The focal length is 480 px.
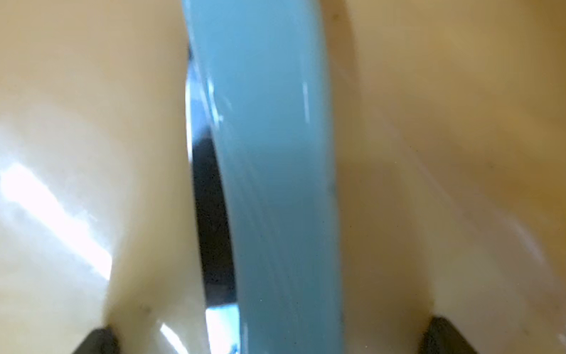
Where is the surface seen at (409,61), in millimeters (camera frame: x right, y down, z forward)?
(23, -20, 86)

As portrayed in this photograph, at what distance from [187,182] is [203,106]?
1.8 centimetres

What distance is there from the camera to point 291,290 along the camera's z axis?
0.298ft

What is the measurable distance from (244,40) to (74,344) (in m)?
0.071

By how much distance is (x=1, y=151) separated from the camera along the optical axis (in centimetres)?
8.9

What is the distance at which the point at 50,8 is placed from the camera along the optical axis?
0.261 feet

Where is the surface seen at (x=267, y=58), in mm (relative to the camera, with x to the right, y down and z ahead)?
(-3, -18, 75)

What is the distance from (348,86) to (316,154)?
15 mm

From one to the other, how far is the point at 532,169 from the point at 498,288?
0.079 feet

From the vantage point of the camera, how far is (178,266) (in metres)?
0.099

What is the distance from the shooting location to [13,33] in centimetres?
8.1

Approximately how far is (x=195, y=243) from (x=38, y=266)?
0.032 metres

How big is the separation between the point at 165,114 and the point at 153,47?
0.012 metres

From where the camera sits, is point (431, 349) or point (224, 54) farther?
point (431, 349)

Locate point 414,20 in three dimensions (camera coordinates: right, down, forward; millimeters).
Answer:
(24, -26, 84)

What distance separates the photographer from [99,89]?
3.35 inches

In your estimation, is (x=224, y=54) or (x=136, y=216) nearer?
(x=224, y=54)

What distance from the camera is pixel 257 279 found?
0.090m

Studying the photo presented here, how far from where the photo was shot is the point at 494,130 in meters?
0.092

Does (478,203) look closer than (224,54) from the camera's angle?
No

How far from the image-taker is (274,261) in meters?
0.089
